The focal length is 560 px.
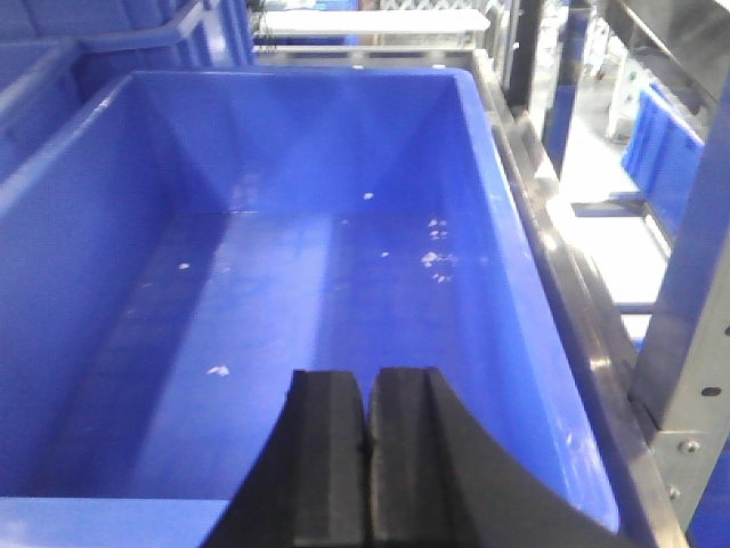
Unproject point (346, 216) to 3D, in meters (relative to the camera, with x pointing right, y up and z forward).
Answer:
(-0.022, 0.043, 0.639)

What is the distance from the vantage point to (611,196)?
100.5cm

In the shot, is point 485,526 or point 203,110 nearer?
point 485,526

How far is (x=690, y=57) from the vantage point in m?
0.54

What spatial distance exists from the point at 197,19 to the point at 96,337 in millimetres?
359

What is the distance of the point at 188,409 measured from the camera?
44.2 cm

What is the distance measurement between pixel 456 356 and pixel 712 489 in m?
0.20

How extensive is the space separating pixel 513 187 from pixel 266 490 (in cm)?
64.5

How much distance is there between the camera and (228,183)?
2.063 ft

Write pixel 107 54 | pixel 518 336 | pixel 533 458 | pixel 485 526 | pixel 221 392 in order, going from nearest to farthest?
pixel 485 526 → pixel 533 458 → pixel 518 336 → pixel 221 392 → pixel 107 54

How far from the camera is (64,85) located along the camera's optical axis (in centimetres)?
53.9

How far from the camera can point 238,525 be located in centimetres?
7.0

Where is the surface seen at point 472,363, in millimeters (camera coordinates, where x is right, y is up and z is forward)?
(81, -83, 430)

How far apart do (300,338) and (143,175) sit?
0.24 m

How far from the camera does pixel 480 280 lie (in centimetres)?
40.0

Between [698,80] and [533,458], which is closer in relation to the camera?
[533,458]

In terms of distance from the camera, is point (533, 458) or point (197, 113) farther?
point (197, 113)

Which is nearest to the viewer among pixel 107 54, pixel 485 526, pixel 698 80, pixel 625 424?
pixel 485 526

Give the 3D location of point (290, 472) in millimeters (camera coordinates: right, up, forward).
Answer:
(-11, -31, 81)

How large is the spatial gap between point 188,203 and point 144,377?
0.782ft

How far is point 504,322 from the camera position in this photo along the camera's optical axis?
32.1 centimetres

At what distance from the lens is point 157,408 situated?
443 millimetres

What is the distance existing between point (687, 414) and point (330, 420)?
1.199ft
